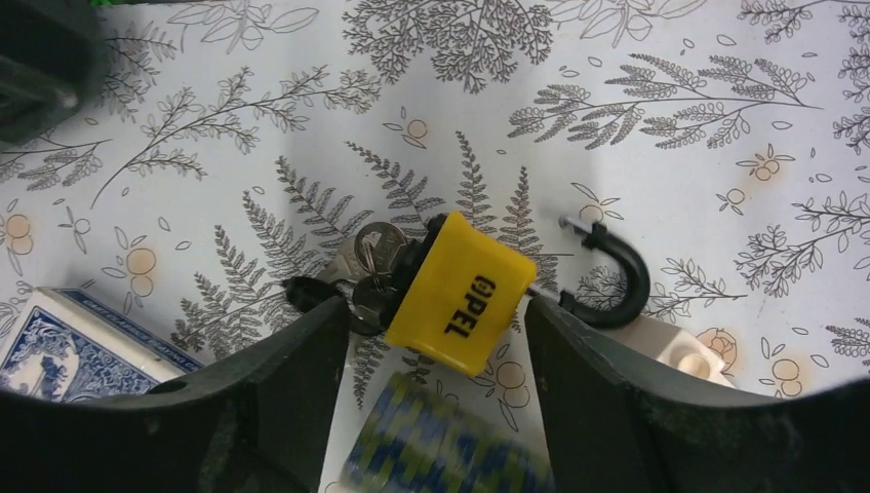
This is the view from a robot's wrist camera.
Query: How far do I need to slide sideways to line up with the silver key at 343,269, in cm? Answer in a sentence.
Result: The horizontal offset in the image from the tool tip to the silver key at 343,269 is 3.6 cm to the left.
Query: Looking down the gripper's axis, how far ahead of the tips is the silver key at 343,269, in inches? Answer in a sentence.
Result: The forward offset of the silver key at 343,269 from the gripper's fingertips along the approach axis is 0.9 in.
